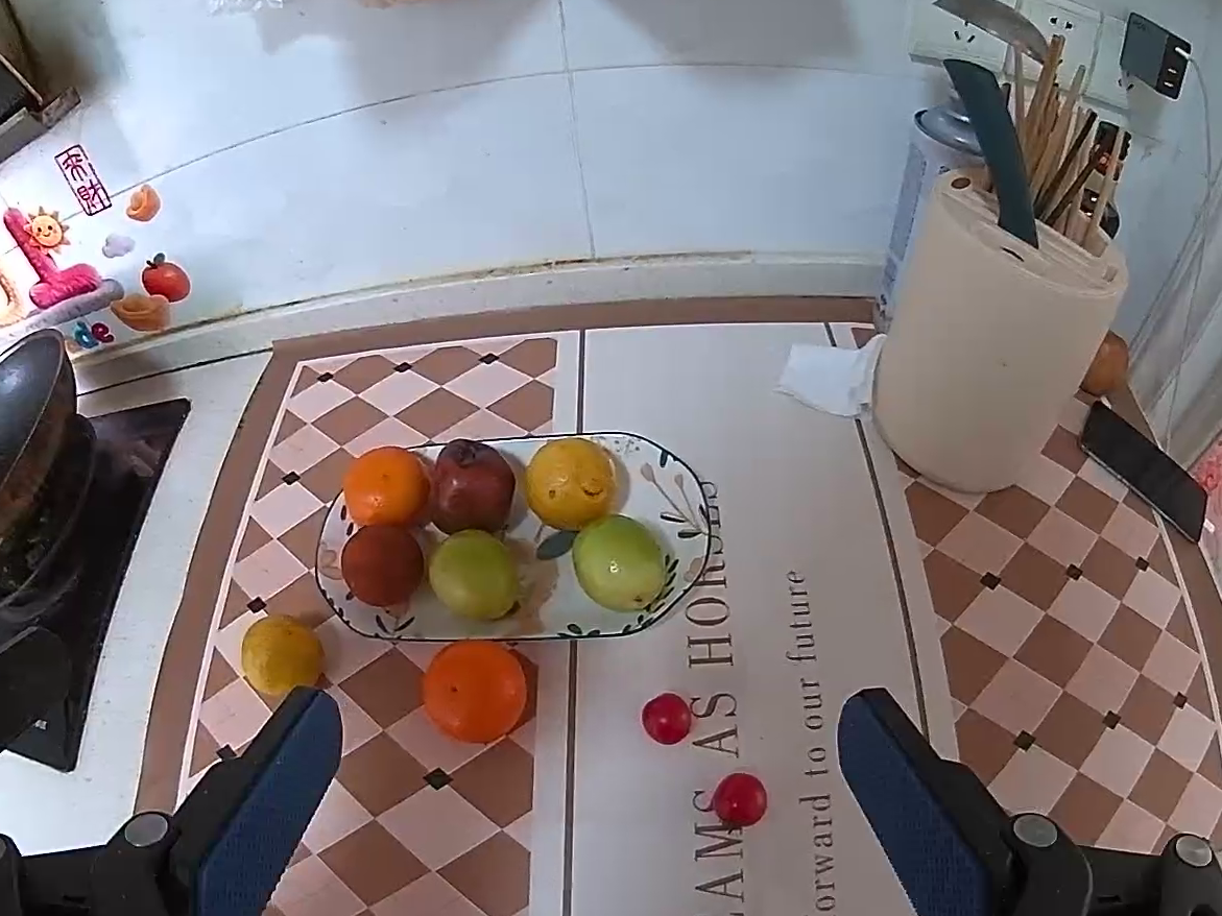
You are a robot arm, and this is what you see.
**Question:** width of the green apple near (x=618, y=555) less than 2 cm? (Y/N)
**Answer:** N

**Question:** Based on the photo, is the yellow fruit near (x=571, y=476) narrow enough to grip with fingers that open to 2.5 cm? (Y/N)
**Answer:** N

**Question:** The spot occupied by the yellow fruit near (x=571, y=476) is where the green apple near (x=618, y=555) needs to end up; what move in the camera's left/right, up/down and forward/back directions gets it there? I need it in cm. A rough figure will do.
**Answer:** left by 3 cm; up by 5 cm; forward by 2 cm

